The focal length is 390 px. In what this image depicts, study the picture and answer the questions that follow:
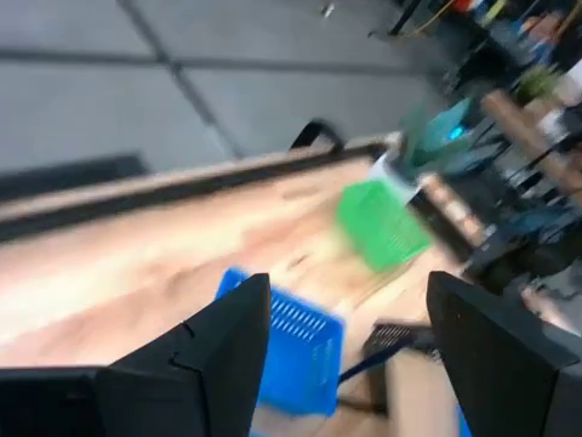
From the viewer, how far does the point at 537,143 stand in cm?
173.2

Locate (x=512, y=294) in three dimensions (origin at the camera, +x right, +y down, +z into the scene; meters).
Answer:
(0.432, 0.148, 0.737)

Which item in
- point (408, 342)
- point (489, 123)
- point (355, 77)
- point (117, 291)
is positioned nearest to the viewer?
point (408, 342)

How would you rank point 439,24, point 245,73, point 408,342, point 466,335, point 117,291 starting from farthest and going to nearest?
1. point 439,24
2. point 245,73
3. point 117,291
4. point 408,342
5. point 466,335

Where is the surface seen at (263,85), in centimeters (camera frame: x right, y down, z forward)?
(-16.8, -83.4, 248.8)

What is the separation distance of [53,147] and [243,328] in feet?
5.414

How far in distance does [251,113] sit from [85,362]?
2.006m

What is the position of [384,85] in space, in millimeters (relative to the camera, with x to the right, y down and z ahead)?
(858, -1207, 3536)

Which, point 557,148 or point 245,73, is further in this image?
point 245,73

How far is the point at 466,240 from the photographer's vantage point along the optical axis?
0.812 metres

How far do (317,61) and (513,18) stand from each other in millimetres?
1897

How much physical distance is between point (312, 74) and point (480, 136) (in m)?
1.347

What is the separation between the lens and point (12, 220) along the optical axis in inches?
15.68

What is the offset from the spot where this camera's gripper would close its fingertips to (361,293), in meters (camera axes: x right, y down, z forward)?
(0.092, 0.093, 0.480)

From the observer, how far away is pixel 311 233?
617mm

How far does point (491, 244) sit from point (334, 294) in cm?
46.3

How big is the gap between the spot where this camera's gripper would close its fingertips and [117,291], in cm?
37.0

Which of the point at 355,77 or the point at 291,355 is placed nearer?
the point at 291,355

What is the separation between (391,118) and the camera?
3157 mm

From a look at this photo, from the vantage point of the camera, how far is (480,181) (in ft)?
9.136

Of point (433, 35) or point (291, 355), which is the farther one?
point (433, 35)

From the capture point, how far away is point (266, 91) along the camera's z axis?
2453 millimetres

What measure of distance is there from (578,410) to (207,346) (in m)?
0.056

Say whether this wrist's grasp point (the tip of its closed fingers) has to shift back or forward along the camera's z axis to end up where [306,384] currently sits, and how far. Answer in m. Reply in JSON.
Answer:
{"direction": "forward", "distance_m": 0.344}

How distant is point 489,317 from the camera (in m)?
0.074

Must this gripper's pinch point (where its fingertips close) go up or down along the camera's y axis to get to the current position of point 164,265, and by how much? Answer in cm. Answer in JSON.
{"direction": "down", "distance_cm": 3.4}

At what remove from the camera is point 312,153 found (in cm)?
73.4
